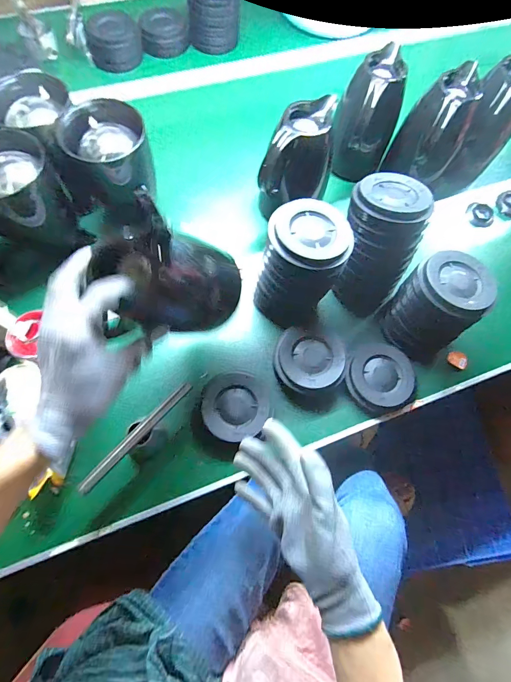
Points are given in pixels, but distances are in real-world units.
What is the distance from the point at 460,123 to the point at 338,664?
797mm

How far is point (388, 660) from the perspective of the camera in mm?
297

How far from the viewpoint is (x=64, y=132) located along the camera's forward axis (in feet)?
1.732

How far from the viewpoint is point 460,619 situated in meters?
1.204

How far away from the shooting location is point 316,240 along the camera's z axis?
0.482 m

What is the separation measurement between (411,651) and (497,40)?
1982 millimetres

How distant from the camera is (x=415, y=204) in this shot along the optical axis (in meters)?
0.515

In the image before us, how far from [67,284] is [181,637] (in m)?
0.425

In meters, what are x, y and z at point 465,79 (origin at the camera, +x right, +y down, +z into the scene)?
(0.372, -0.463, 0.603)

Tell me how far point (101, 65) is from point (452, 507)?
4.824 feet

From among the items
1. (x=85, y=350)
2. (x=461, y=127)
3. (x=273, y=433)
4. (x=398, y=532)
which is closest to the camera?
(x=85, y=350)

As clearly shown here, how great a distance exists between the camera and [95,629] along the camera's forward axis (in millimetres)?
459

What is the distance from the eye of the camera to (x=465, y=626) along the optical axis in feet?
3.911

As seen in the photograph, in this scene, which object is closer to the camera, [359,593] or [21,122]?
[359,593]

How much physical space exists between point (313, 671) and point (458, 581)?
3.848 feet

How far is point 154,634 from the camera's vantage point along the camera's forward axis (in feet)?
1.333

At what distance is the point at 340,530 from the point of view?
12.47 inches

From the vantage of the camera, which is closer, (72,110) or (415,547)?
(72,110)

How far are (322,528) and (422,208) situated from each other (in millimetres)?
461

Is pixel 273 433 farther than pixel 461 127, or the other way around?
pixel 461 127

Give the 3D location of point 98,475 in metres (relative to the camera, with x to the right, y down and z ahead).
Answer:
(-0.216, 0.184, 0.468)

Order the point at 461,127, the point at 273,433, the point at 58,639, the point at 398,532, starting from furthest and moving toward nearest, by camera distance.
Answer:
the point at 461,127, the point at 58,639, the point at 398,532, the point at 273,433

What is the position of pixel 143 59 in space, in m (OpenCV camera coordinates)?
(-0.286, -0.723, 0.874)
